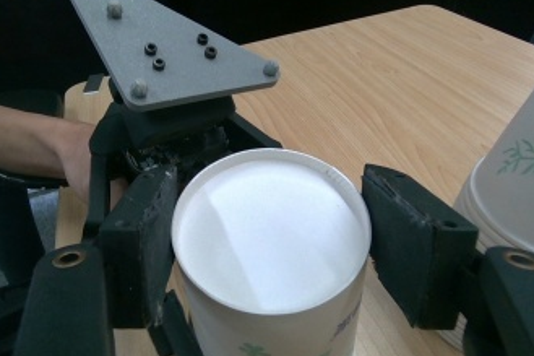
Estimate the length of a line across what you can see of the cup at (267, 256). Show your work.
Physical size ≈ 4.3 cm
Opposite edges: (176, 256), (367, 256)
Apparent size = 367 - 176 = 191 px
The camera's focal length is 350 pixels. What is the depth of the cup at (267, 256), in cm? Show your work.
Distance = focal length · physical size / apparent size = 350 · 4.3 / 191 = 7.9 cm
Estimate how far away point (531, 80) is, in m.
0.399
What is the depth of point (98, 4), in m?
0.142
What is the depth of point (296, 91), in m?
0.427
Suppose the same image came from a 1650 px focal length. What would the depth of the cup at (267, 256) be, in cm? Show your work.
Distance = focal length · physical size / apparent size = 1650 · 4.3 / 191 = 37.1 cm
